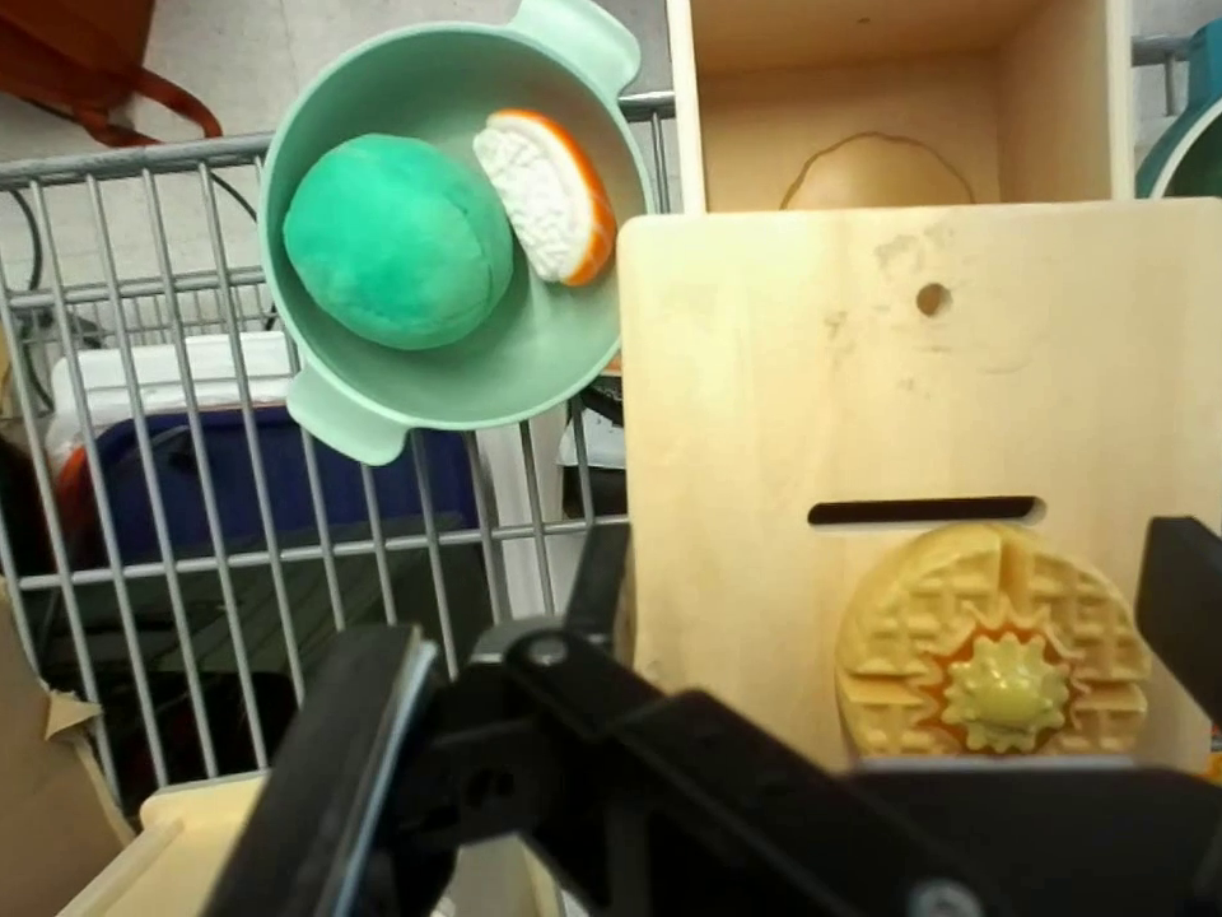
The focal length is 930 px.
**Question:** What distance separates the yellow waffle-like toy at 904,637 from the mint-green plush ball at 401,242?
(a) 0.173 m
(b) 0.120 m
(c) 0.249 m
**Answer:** (a)

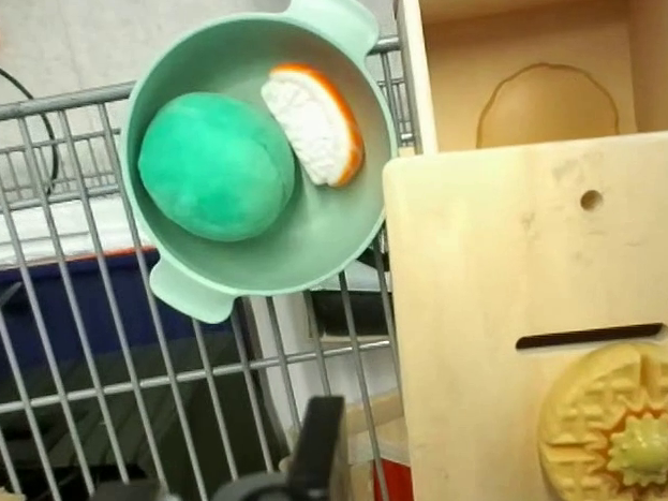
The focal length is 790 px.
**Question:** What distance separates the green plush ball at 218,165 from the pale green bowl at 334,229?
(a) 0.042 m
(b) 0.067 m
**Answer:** (b)

